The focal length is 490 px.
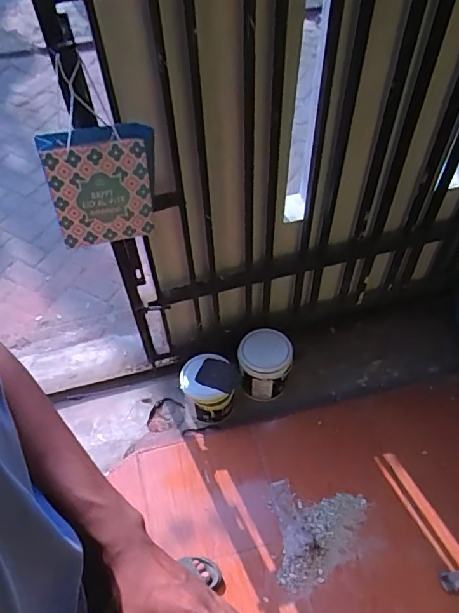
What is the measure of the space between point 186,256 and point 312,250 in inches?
16.47

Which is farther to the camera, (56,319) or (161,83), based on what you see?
(56,319)

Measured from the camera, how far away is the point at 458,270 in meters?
1.782

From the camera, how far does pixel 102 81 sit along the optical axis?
0.994 m

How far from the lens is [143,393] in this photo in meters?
1.751

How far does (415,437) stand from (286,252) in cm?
73.1

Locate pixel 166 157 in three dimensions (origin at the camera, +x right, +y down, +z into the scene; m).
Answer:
(-0.146, -0.327, 1.175)

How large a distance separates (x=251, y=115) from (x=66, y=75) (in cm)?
43.6

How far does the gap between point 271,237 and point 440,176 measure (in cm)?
67.9

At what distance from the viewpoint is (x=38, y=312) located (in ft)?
6.516

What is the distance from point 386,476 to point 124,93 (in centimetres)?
126.8

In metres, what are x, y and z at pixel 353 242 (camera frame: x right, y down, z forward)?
(0.387, -0.189, 1.603)

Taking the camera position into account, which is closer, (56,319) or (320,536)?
(320,536)

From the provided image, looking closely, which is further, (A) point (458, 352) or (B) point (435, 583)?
(A) point (458, 352)

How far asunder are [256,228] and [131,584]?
46.09 inches

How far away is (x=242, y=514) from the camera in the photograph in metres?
1.446

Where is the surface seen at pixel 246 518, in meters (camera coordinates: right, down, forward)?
(0.052, 0.656, 1.437)

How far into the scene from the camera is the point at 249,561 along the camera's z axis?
1.358 m

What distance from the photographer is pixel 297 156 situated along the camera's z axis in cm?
270.9

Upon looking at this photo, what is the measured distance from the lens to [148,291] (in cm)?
145.0

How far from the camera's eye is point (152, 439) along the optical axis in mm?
1652

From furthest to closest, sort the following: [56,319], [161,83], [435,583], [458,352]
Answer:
[56,319] > [458,352] > [435,583] > [161,83]

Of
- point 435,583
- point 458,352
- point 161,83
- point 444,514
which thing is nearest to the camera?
point 161,83
